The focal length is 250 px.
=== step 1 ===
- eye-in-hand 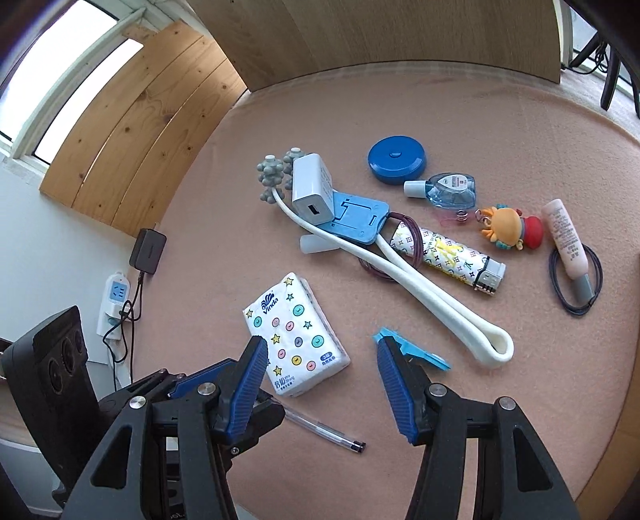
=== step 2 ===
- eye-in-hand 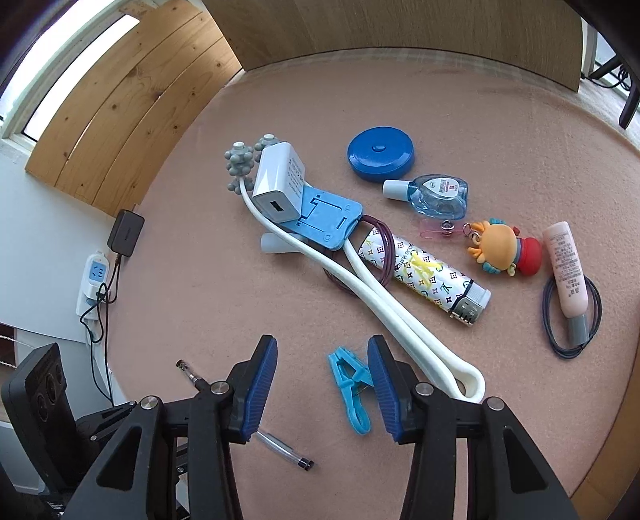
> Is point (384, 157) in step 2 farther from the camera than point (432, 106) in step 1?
no
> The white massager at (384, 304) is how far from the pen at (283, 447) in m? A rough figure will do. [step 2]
about 0.12 m
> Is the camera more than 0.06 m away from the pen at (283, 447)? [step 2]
yes
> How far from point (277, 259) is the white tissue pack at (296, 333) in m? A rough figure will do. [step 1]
about 0.08 m
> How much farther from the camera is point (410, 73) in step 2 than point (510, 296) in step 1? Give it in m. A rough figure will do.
0.06 m
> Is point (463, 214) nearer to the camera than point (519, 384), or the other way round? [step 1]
point (519, 384)
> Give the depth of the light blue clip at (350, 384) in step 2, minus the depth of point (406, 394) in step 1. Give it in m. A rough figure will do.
0.05 m
